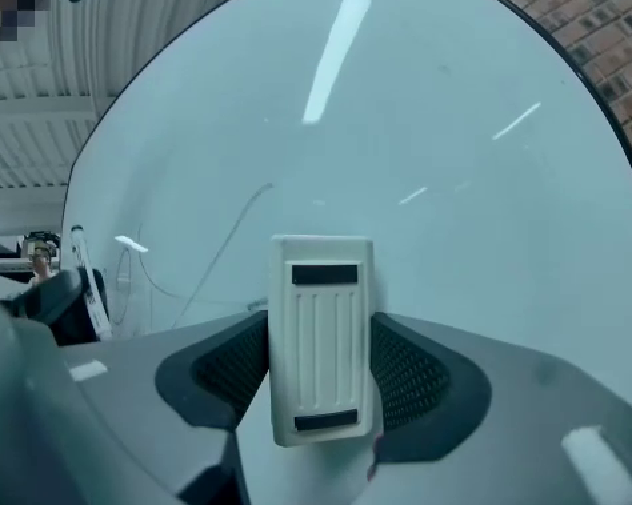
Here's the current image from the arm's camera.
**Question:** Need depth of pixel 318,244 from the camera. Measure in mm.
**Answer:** approximately 107 mm

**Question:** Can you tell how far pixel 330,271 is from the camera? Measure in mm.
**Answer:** approximately 109 mm

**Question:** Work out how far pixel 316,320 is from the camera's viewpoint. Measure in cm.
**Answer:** approximately 11.0 cm

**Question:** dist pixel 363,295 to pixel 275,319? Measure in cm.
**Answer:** approximately 5.0 cm

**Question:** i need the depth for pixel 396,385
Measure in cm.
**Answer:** approximately 8.7 cm

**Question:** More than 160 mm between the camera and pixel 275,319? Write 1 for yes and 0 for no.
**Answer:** 0

